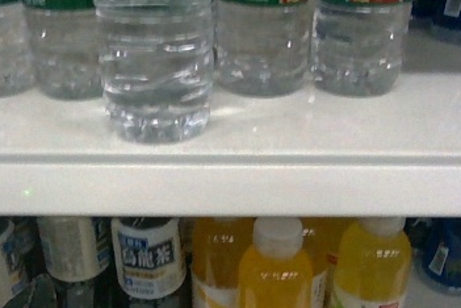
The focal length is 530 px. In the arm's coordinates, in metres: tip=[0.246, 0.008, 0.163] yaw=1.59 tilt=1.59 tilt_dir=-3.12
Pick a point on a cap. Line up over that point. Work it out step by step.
Cap: pixel (277, 236)
Where the gripper would land: below the image
Offset right in the image ~ 0.032 m
Offset up in the image ~ 0.259 m
Image right, in the arm's axes = (cos(yaw), sin(yaw)) = (cos(1.59), sin(1.59)) = (-0.019, 1.000)
Image up, in the arm's axes = (-sin(yaw), cos(yaw)) = (-1.000, -0.019)
Move = offset right * image right + offset up * image up = 0.032 * (-0.019, 1.000) + 0.259 * (-1.000, -0.019) = (-0.260, 0.027) m
New position = tip + move = (0.246, 0.008) + (-0.260, 0.027) = (-0.014, 0.035) m
Length of the move = sqrt((-0.260)**2 + 0.027**2) = 0.261 m
Lined up to begin with (within 0.02 m)? 0.261 >= 0.02, so no
